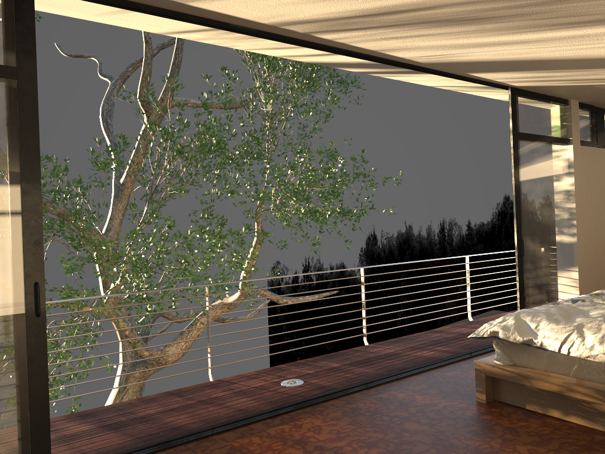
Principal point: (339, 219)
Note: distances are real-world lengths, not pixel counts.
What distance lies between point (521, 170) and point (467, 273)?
1.61 m

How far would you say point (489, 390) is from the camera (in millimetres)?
3471

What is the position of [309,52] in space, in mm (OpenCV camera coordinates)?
(-229, -1288, 4048)

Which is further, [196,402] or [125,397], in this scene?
[125,397]

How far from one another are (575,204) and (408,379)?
118 inches

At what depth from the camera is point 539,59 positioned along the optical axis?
3.74 metres

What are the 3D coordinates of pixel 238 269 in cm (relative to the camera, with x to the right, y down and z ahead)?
(-146, 74, 759)

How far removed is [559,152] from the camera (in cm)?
559

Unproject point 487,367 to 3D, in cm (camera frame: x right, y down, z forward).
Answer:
(97, 97, 343)

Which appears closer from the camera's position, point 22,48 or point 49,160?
point 22,48

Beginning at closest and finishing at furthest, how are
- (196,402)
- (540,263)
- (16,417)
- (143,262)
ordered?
(16,417), (196,402), (540,263), (143,262)

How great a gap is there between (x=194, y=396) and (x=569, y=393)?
252cm

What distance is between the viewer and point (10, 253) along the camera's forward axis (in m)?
2.50

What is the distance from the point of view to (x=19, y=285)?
2.52 metres

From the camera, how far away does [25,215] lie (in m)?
2.54

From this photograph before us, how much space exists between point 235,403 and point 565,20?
312 centimetres

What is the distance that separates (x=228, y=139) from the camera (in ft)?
27.4

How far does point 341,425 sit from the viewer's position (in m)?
3.17

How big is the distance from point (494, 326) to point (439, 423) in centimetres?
73

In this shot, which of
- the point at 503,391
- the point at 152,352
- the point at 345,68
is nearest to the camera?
the point at 503,391

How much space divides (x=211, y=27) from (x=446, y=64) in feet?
6.15

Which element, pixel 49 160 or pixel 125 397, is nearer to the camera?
pixel 49 160

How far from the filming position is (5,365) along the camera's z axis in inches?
97.4
